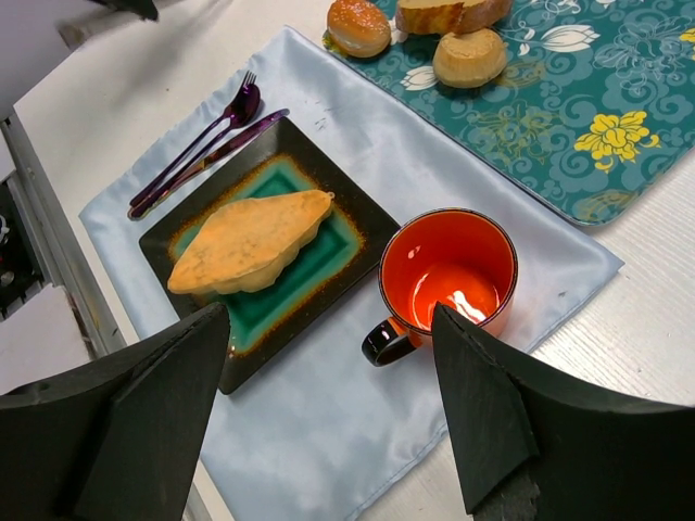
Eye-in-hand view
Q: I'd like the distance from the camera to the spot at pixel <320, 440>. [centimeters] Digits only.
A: 34
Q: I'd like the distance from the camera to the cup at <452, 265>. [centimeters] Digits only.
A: 34
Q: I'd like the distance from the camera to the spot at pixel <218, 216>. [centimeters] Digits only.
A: 38
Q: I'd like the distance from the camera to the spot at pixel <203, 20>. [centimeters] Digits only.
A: 61
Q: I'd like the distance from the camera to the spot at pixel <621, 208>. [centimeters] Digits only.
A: 33
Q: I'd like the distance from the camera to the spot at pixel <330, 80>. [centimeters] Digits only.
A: 47
